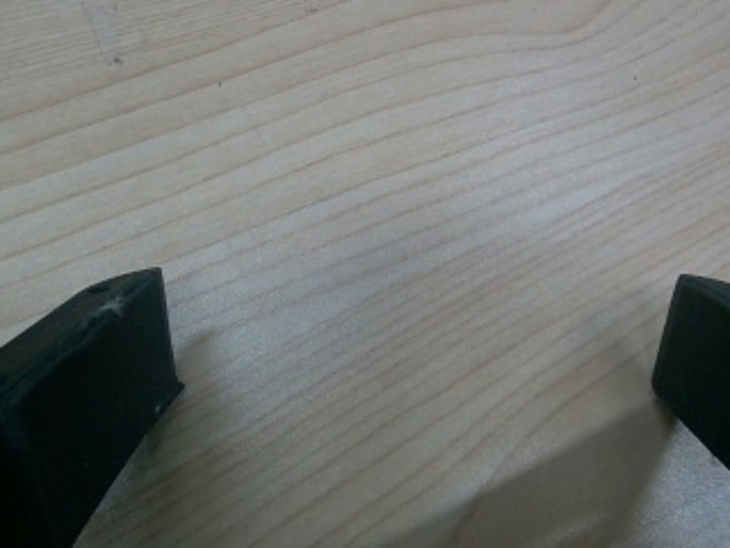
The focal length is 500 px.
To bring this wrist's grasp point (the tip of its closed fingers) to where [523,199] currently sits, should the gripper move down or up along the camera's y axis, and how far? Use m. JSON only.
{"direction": "up", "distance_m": 0.025}

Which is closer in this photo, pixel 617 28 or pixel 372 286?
pixel 372 286

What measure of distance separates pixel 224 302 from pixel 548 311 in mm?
70

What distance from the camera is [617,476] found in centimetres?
9.5

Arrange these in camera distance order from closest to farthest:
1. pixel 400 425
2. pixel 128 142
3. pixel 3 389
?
pixel 3 389 → pixel 400 425 → pixel 128 142

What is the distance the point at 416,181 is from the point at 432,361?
4.4 centimetres

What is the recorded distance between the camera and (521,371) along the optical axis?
0.337 feet

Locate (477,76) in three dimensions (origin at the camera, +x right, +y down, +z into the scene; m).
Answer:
(0.030, -0.053, 0.133)

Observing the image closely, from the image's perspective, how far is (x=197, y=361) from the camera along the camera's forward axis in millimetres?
103

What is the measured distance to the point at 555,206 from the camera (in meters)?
0.117

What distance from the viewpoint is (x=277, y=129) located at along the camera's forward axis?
0.411ft

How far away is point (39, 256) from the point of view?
11.2 cm

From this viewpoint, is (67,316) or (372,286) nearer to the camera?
(67,316)

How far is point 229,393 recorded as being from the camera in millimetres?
100

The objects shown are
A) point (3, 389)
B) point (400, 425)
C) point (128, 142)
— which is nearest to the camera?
point (3, 389)

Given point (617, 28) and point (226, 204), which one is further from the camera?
point (617, 28)

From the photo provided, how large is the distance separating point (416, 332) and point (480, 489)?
0.033 m

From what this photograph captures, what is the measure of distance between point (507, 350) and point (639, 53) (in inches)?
3.77

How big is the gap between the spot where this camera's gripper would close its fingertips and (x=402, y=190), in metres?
0.028

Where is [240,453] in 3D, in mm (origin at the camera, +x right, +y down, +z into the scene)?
(-24, 35, 96)

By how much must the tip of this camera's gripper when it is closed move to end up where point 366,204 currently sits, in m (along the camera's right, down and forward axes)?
(-0.010, -0.024, 0.004)

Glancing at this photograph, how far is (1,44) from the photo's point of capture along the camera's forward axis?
0.446ft

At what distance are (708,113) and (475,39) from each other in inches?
2.53

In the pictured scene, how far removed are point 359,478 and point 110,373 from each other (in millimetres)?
50

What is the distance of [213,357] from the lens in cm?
10.3

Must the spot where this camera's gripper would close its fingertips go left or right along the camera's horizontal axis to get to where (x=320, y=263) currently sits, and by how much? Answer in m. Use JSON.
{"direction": "left", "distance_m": 0.020}

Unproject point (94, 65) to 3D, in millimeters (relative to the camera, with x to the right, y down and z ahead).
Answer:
(-73, -56, 133)
